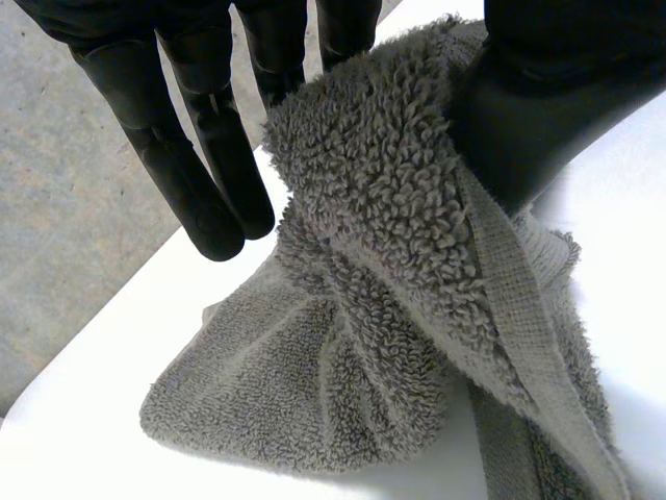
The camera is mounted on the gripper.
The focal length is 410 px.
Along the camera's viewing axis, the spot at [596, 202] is 0.318 metres out.
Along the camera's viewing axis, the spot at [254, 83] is 0.694 metres out.
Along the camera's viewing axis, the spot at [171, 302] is 0.513 metres out.
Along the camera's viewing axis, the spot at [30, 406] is 0.548 metres out.
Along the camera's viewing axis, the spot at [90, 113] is 0.585 metres out.
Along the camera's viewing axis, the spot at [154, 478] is 0.330 metres out.
